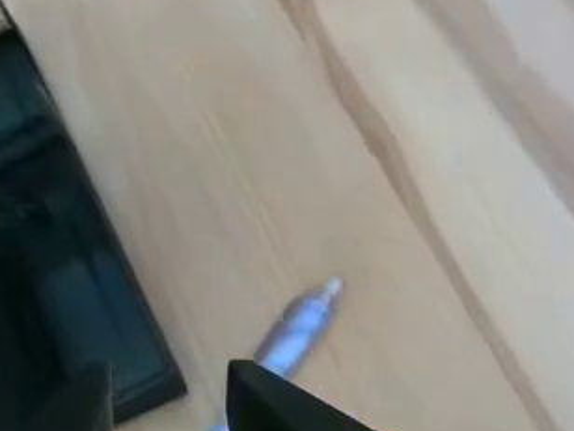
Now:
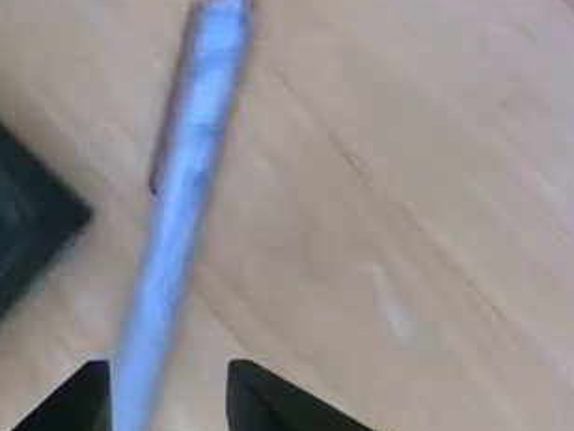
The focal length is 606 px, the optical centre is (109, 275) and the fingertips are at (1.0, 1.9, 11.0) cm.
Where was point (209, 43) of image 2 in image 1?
[300, 322]
